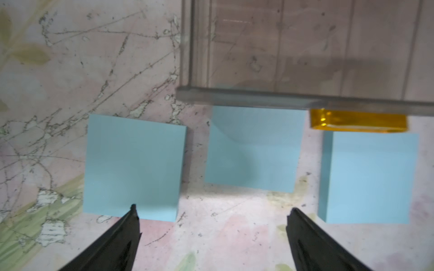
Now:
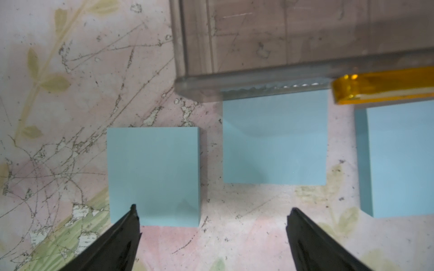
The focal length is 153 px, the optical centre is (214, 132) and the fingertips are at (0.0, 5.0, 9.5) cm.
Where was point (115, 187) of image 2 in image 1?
[92, 176]
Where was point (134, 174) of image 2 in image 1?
[115, 164]
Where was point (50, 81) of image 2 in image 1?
[25, 52]
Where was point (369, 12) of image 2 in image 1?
[347, 49]
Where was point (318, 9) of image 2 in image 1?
[307, 37]
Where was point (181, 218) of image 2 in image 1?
[159, 213]
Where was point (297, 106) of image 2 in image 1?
[279, 121]
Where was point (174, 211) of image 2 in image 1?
[153, 205]
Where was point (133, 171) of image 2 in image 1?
[114, 162]
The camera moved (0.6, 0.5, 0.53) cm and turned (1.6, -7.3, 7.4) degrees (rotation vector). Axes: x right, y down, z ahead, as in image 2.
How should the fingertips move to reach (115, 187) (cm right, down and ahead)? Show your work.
In image 1: (92, 176)
Lens distortion: small, but non-square pixels can throw off triangulation
Depth by eye ≈ 12.8 cm
Right of the camera ≈ -8.3 cm
Down from the camera ≈ 4.4 cm
From the fingertips = (right, down, depth) − fingertips = (-8.3, 4.4, 12.8) − (0.0, 5.0, 9.5) = (-8.3, -0.6, 3.3) cm
Would closing now pinch that exact spot? no
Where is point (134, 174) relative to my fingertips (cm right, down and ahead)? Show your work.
In image 1: (115, 164)
Lens distortion: small
Corrected for the turn = (115, 164) rotated by (-1.6, 7.3, -7.4) degrees = (145, 177)
Shift in x = 145 − 134 = 11 px
Pixels from centre = 145 − 214 = -69 px
Depth = (focal length × move right − pixels from centre × move ahead) ÷ shift = (153 × 0.6 − (-69) × 0.53) ÷ 11 = (91.8 − (-36.57)) ÷ 11 = 128.37 ÷ 11 = 11.7 cm
Right of the camera ≈ -6.2 cm
Down from the camera ≈ 3.0 cm
From the fingertips = (right, down, depth) − fingertips = (-6.2, 3.0, 11.7) − (0.0, 5.0, 9.5) = (-6.2, -2.0, 2.2) cm
Would closing now pinch that exact spot? no
